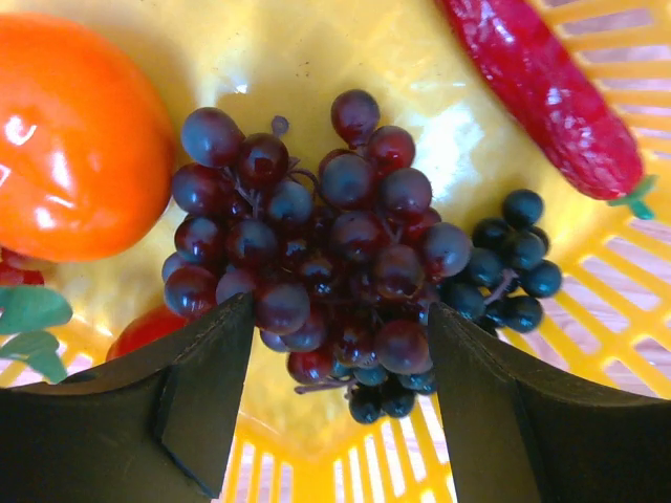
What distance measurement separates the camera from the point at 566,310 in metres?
0.193

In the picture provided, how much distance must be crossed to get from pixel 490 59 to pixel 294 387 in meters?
0.196

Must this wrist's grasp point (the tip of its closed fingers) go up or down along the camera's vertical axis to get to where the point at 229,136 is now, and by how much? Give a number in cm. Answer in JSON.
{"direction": "up", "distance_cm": 6.2}

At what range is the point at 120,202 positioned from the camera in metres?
0.145

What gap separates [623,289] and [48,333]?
9.93 inches

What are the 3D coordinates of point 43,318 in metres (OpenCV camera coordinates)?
(-0.109, 0.023, 0.147)

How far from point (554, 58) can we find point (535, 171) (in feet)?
0.180

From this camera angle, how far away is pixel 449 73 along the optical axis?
0.173 m

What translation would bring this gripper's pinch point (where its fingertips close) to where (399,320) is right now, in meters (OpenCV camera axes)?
(0.024, 0.008, 0.016)

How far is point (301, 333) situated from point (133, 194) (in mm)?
80

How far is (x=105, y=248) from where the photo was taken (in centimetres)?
15.5

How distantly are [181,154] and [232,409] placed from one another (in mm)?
114

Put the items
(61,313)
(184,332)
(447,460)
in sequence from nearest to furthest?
(184,332), (61,313), (447,460)

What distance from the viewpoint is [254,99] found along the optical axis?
0.571ft

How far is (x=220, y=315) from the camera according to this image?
0.116 meters

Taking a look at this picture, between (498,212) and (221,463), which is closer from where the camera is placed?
(221,463)

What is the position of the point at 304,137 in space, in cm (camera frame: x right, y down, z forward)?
(-1.7, -5.2, 18.2)

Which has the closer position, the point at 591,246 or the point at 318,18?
the point at 318,18

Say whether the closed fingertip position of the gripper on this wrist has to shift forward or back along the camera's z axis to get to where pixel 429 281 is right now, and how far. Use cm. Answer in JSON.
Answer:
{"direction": "forward", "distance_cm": 2.1}

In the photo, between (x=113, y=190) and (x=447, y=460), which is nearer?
(x=113, y=190)

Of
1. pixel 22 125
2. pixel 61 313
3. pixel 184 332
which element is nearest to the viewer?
pixel 184 332

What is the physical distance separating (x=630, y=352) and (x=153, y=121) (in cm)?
20.6

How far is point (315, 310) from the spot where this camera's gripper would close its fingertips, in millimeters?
15

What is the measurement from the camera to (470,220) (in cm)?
20.3

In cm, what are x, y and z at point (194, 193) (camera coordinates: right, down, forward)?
(-5.6, -2.4, 15.6)

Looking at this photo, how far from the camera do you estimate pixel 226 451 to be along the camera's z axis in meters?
0.117

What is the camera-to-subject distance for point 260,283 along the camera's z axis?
0.501ft
